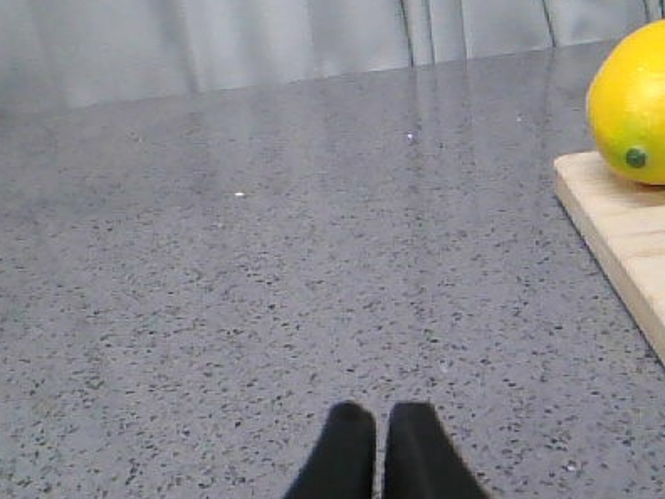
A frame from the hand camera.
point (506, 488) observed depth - 23.1 cm
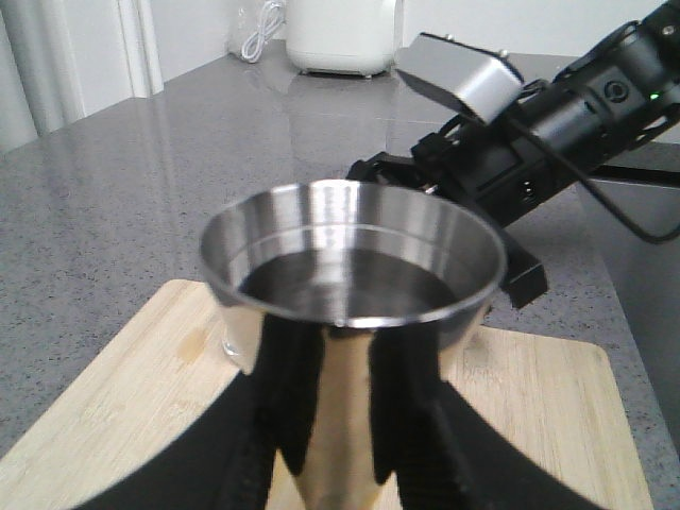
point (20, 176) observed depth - 54.2 cm
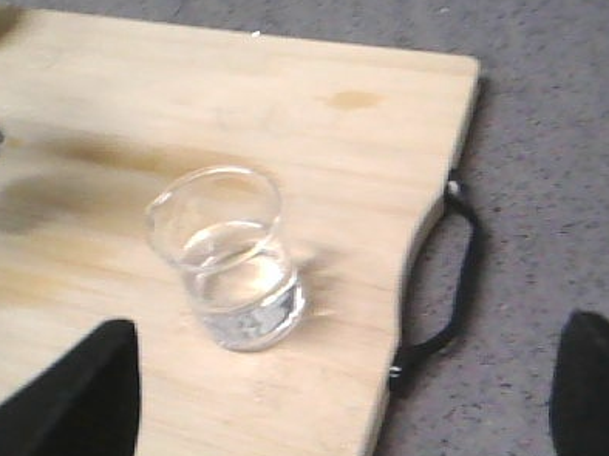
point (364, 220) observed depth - 33.8 cm
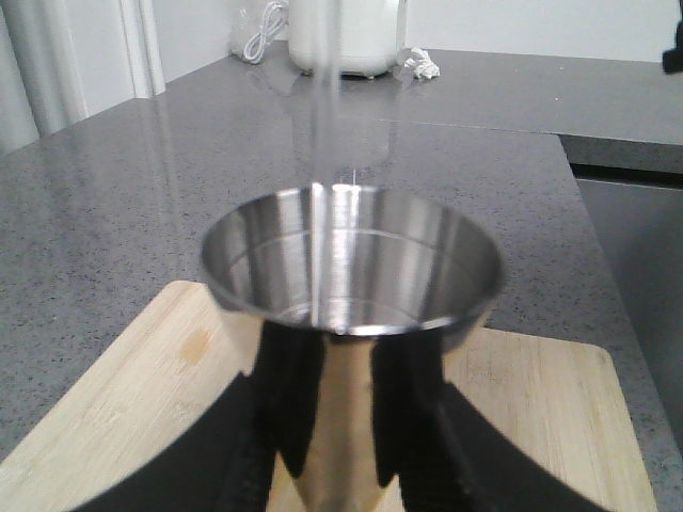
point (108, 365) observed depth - 28.5 cm
